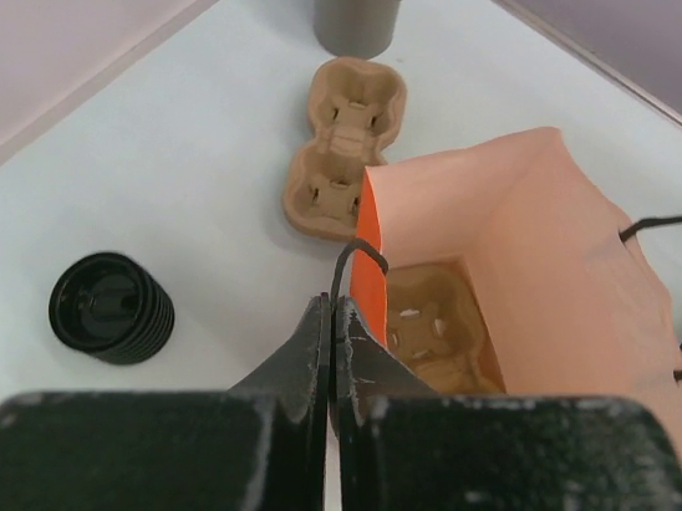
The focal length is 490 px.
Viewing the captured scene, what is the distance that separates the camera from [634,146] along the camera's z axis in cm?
61.0

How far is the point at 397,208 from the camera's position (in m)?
0.324

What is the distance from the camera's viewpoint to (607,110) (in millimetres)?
625

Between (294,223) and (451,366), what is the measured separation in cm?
20.2

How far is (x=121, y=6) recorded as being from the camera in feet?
1.833

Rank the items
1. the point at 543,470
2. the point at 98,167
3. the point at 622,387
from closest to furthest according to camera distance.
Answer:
the point at 543,470, the point at 622,387, the point at 98,167

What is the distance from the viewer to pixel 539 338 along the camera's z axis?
0.347 meters

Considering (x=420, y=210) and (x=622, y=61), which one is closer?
(x=420, y=210)

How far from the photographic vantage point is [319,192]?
1.753 feet

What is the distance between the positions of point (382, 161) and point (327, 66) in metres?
0.130

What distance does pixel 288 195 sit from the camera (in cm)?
48.8

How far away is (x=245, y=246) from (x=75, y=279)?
0.562ft

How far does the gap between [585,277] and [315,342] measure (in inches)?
9.57

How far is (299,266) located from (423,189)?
0.803 ft

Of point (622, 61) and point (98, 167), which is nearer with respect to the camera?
point (98, 167)

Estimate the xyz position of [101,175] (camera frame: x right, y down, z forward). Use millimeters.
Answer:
(-274, -91, 550)

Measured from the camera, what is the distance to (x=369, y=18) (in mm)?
560

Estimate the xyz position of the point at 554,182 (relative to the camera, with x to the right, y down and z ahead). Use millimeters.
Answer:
(128, -44, 291)

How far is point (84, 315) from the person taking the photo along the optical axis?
431 mm

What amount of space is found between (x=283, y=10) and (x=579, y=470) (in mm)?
705

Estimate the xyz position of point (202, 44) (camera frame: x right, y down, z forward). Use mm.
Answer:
(-178, -271, 616)

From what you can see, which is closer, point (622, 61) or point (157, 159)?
point (157, 159)

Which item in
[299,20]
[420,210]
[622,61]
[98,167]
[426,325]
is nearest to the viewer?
[420,210]
